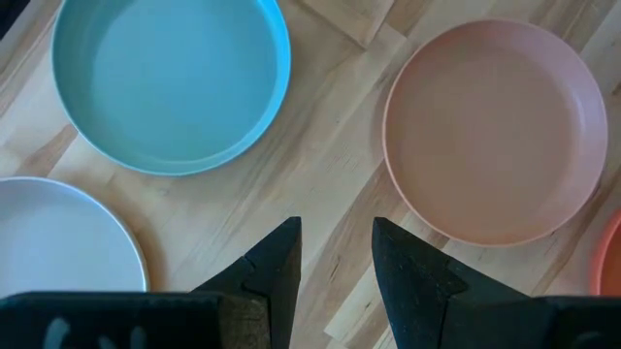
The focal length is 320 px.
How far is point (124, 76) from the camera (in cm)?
26.2
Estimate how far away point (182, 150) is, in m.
0.263
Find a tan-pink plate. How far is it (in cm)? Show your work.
Position in the image: (497, 129)
Edges: (495, 19), (495, 245)
Size in pixels = 245 − 19 = 226 px
Physical size ≈ 18.7 cm
Distance = focal length × physical size / size in pixels = 320 × 18.7 / 226 = 26.5 cm
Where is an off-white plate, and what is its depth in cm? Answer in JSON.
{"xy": [70, 250], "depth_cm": 26.3}
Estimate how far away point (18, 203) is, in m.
0.260
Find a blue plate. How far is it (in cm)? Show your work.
Position in the image: (173, 66)
Edges: (57, 87), (286, 87)
Size in pixels = 286 − 57 = 229 px
Physical size ≈ 18.1 cm
Distance = focal length × physical size / size in pixels = 320 × 18.1 / 229 = 25.3 cm
